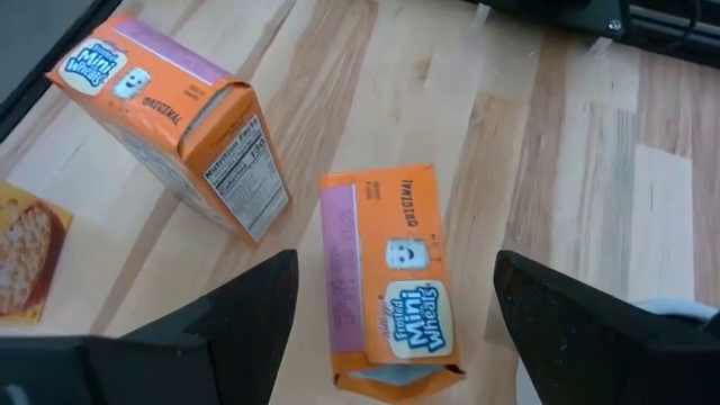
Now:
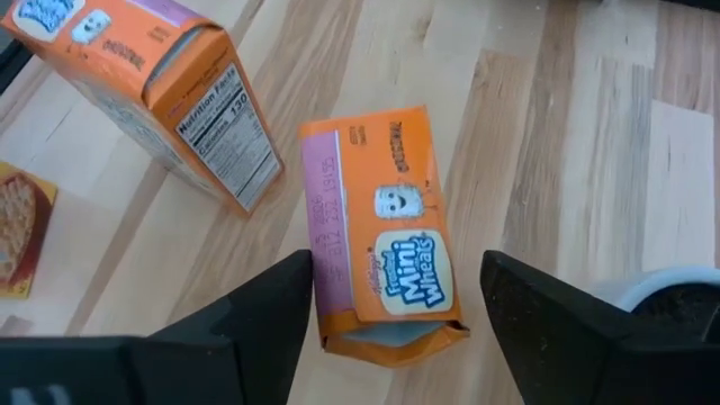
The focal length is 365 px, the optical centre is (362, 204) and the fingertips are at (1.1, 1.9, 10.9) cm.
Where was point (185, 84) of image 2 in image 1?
[214, 136]
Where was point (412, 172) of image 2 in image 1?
[420, 227]
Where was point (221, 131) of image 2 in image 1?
[240, 173]
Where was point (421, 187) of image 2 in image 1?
[428, 240]
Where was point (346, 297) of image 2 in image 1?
[358, 339]
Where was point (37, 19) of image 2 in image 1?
[82, 75]
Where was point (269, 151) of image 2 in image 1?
[279, 186]
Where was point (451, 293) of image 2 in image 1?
[451, 338]
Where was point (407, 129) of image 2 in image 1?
[417, 187]
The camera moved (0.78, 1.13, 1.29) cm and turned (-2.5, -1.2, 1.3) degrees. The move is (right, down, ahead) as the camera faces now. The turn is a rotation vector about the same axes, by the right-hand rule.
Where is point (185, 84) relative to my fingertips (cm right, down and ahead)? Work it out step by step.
Same point in image 1: (214, 136)
Lens distortion: small
Corrected for the turn = (214, 136) rotated by (2.5, 1.2, -1.3) degrees = (220, 123)
Parallax in y = 123 − 84 = 39 px
Pixels from centre = 123 − 204 = -81 px
Depth = (focal length × move down − pixels from centre × move ahead) ÷ parallax = (365 × 1.13 − (-81) × 1.29) ÷ 39 = (412.45 − (-104.49)) ÷ 39 = 516.94 ÷ 39 = 13.3 cm
Right of the camera = (x − centre x) × depth ÷ focal length = (185 − 362) × 13.3 ÷ 365 = -6.4 cm
Down from the camera = (y − centre y) × depth ÷ focal length = (84 − 204) × 13.3 ÷ 365 = -4.4 cm
From the fingertips = (right, down, depth) − fingertips = (-6.4, -4.4, 13.3) − (1.1, 1.9, 10.9) = (-7.5, -6.3, 2.4) cm
Between the fingers? no
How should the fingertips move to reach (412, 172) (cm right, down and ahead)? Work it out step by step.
Same point in image 1: (420, 227)
Lens distortion: small
Corrected for the turn = (420, 227) rotated by (2.5, 1.2, -1.3) degrees = (428, 210)
Parallax in y = 210 − 172 = 38 px
Pixels from centre = 210 − 204 = 6 px
Depth = (focal length × move down − pixels from centre × move ahead) ÷ parallax = (365 × 1.13 − 6 × 1.29) ÷ 38 = (412.45 − 7.74) ÷ 38 = 404.71 ÷ 38 = 10.7 cm
Right of the camera = (x − centre x) × depth ÷ focal length = (412 − 362) × 10.7 ÷ 365 = 1.5 cm
Down from the camera = (y − centre y) × depth ÷ focal length = (172 − 204) × 10.7 ÷ 365 = -0.9 cm
From the fingertips = (right, down, depth) − fingertips = (1.5, -0.9, 10.7) − (1.1, 1.9, 10.9) = (0.4, -2.8, -0.2) cm
Between the fingers? no
